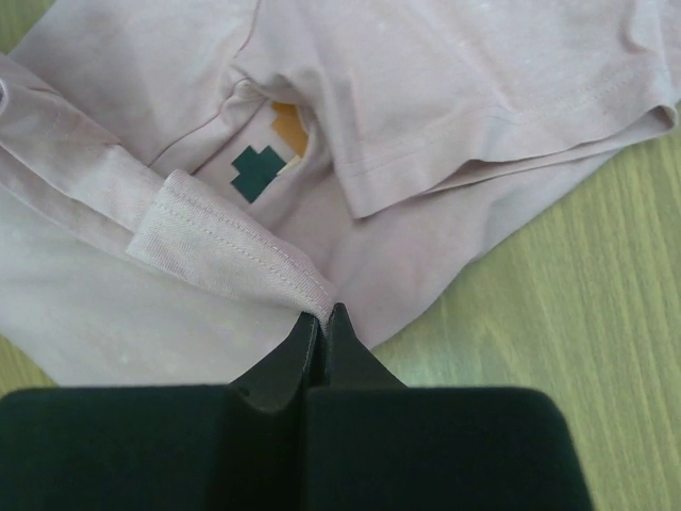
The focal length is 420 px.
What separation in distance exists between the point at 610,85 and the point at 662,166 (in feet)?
0.151

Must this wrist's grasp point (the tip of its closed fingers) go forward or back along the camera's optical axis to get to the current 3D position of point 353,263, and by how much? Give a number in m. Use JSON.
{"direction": "forward", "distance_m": 0.061}

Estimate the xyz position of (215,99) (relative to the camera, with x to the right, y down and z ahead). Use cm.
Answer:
(-6.6, -8.1, 21.4)

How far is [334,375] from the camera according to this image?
0.085 m

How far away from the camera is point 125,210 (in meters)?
0.147

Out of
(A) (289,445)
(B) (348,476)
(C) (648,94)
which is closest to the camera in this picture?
(B) (348,476)

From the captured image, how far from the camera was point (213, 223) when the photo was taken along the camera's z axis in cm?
13.5

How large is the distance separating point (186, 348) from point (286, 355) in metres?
0.129

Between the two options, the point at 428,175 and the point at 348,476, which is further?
the point at 428,175

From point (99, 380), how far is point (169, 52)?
0.175 metres

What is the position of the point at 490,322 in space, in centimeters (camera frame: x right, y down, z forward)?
(7.3, 3.2, 20.9)

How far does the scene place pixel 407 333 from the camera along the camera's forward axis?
0.699 ft

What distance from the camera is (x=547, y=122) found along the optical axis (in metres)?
0.200

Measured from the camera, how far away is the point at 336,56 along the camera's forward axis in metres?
0.205

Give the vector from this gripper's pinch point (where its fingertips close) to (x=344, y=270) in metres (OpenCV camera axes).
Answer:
(0.006, -0.013, 0.061)

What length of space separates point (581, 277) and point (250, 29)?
0.676 ft

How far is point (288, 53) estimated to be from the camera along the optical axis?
20.0 centimetres

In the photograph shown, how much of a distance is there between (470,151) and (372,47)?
0.071m

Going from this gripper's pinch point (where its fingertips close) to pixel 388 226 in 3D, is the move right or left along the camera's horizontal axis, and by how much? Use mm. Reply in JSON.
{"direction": "right", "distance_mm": 29}

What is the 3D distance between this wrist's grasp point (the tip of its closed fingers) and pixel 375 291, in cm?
6.3

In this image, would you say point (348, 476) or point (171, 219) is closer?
point (348, 476)

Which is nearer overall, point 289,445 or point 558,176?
point 289,445

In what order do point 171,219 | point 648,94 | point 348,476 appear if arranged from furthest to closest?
1. point 648,94
2. point 171,219
3. point 348,476

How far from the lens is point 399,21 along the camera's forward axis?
203 millimetres

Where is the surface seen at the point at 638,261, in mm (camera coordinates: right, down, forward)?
(144, 2, 201)

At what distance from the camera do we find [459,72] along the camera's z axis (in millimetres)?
202

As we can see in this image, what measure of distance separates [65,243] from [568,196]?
0.248 meters
